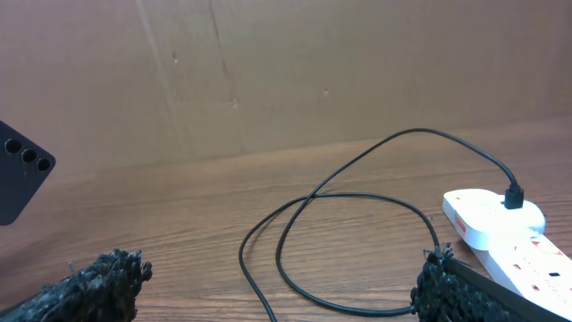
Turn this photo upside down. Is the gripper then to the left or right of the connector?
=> right
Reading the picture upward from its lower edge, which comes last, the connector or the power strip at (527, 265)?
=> the connector
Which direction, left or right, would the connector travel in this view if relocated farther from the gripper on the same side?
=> right
